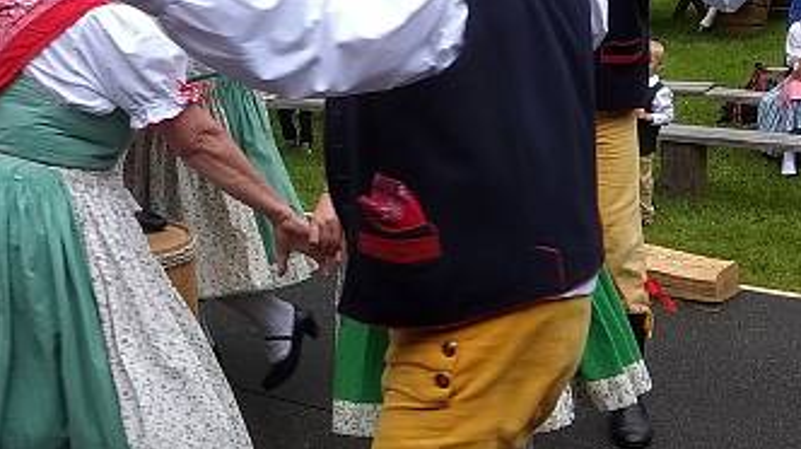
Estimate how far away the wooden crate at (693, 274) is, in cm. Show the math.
Endpoints: (647, 267), (740, 288)
Physical size ~ 35.4 cm
Size in pixels = sqrt((740 - 647)**2 + (288 - 267)**2) = 95 px
Focal length ~ 1490 px
Depth = focal length * physical size / size in pixels = 1490 * 35.4 / 95 = 555.2 cm
